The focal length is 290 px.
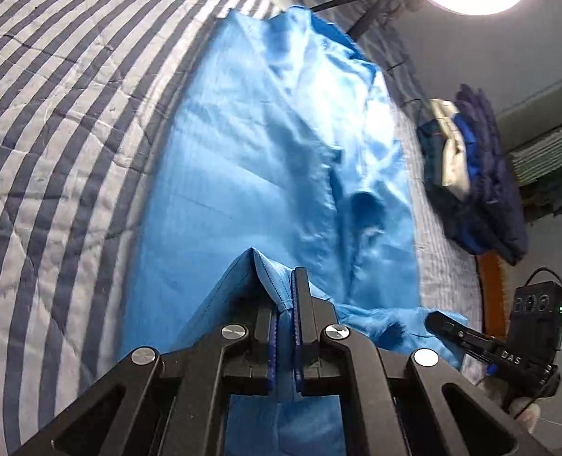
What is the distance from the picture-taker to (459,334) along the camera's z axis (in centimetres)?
23.8

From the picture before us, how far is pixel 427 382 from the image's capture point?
5.7cm

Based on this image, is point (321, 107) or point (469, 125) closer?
point (321, 107)

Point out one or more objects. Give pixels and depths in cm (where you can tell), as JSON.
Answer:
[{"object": "bed", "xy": [25, 131]}, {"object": "light blue garment", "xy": [263, 150], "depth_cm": 22.0}]

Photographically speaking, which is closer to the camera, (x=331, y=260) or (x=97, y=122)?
(x=97, y=122)

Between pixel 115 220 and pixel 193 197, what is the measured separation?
0.05 meters

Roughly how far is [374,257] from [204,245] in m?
0.17

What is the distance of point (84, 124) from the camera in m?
0.14

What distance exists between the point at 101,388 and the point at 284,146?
0.702 feet

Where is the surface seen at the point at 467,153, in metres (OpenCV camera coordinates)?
(0.365, -0.138, 0.466)

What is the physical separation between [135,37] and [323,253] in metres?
0.25

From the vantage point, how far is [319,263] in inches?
9.04

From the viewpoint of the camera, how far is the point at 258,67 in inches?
9.72

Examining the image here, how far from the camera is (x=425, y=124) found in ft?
1.92

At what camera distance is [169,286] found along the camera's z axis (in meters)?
0.15

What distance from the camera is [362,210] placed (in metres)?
0.27

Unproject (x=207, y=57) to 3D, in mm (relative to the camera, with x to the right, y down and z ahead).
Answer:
(-64, -146, 212)

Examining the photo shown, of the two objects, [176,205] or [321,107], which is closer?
[176,205]
